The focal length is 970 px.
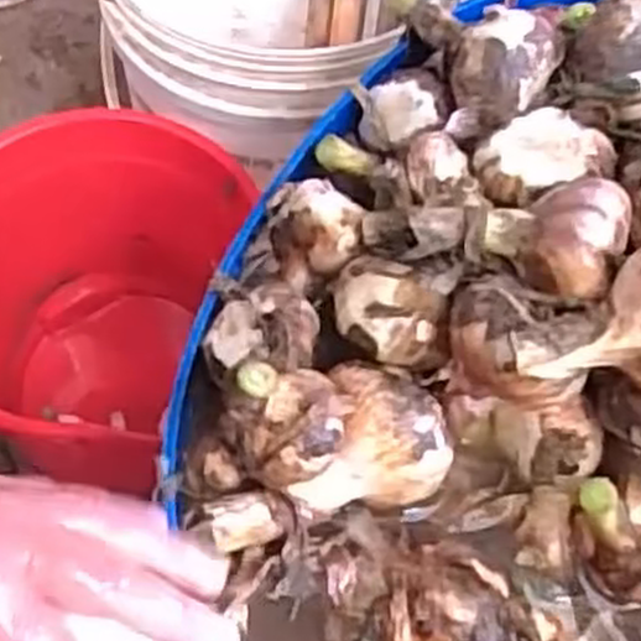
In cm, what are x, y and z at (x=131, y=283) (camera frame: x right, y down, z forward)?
(-18.9, -3.8, 95.7)

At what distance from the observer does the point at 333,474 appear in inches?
17.62

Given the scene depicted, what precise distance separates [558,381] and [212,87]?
1.250 ft

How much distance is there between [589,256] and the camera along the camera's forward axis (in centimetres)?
42.3

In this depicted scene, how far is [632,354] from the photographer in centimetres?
40.3

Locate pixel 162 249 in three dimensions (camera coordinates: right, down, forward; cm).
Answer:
(-14.9, -6.8, 89.9)

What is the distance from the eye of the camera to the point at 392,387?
0.450m

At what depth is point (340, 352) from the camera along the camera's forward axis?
0.480 meters

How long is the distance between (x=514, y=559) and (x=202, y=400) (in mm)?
162

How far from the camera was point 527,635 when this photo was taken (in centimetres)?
44.4

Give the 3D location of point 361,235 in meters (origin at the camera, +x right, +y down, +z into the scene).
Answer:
(0.020, -0.044, 0.494)

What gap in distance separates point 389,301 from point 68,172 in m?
0.467

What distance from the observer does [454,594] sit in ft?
1.429

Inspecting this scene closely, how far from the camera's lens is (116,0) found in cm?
70.0

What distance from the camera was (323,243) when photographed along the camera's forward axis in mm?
498
